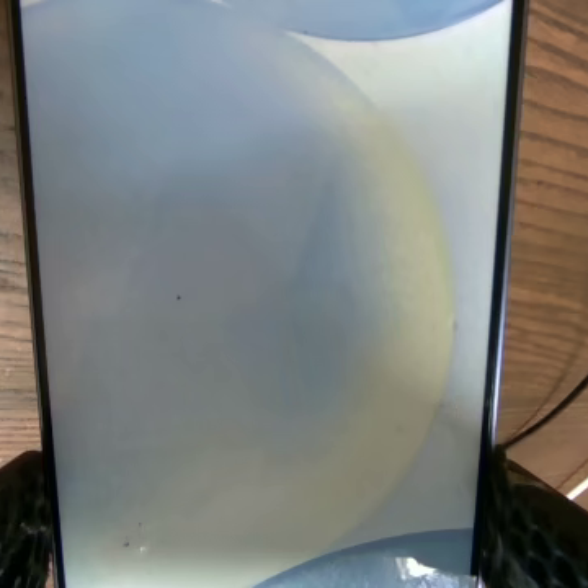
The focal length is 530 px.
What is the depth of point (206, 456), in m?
0.085
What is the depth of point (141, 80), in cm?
7.2
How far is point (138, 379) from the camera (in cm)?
8.2
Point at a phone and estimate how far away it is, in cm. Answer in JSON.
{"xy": [267, 139], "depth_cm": 7.5}
